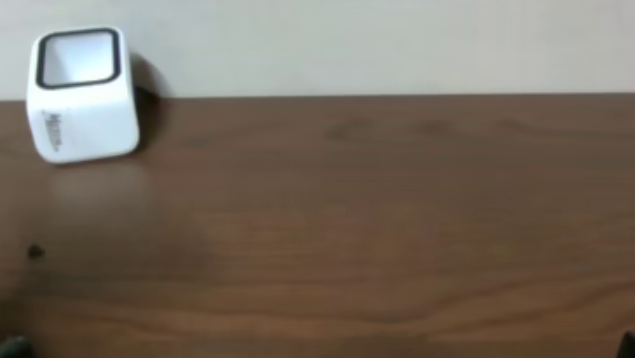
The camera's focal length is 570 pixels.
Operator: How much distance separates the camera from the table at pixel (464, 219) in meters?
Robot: ~0.414 m
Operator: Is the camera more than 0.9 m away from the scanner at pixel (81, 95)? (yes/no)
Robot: No
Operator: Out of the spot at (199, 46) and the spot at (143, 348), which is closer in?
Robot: The spot at (143, 348)
